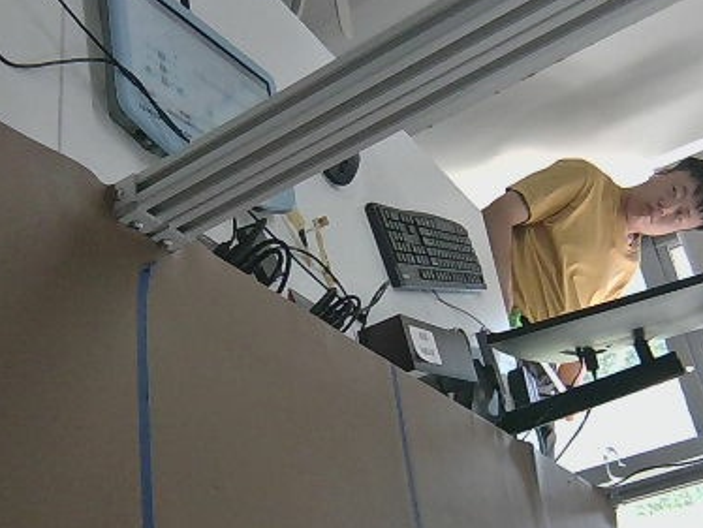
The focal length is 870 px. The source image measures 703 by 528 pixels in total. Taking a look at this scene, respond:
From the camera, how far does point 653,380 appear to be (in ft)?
4.442

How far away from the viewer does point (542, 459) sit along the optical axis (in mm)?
1333

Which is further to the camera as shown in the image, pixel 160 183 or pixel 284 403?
pixel 284 403

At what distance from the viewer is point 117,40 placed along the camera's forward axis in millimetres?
908

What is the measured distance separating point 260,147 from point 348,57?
0.087m

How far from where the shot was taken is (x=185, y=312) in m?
0.688

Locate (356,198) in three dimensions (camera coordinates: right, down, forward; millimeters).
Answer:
(7, -102, 1377)

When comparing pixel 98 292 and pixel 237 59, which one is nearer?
pixel 98 292

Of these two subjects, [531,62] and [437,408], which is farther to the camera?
[437,408]

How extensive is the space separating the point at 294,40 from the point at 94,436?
972 mm

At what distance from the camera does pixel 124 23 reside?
929mm

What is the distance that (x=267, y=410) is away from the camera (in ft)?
2.411

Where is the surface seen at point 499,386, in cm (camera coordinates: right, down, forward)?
(25.0, 20.7, 146.9)

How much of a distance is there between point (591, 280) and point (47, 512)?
6.929 feet

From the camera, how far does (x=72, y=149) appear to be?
82.1 centimetres

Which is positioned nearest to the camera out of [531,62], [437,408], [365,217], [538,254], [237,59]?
[531,62]

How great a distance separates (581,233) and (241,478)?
74.37 inches

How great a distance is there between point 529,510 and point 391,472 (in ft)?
1.290

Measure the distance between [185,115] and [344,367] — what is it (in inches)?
12.83

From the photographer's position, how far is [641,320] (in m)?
1.253

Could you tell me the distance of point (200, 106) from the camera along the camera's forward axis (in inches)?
39.39

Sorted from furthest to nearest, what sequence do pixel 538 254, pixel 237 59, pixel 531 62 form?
1. pixel 538 254
2. pixel 237 59
3. pixel 531 62

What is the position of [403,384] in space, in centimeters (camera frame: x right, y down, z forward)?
(5.9, 13.8, 99.5)
